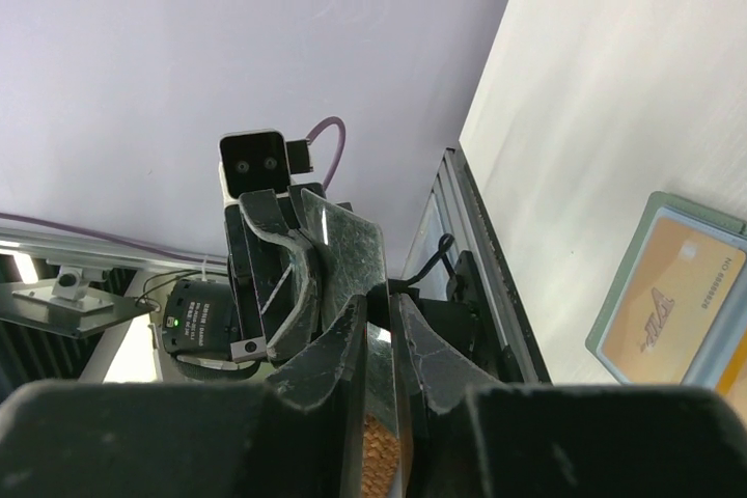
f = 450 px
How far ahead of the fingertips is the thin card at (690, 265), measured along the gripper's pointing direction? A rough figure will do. In the gripper's forward direction, the gap from the tips to the thin card at (690, 265) measures 5 centimeters.
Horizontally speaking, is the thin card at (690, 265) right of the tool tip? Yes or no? Yes.
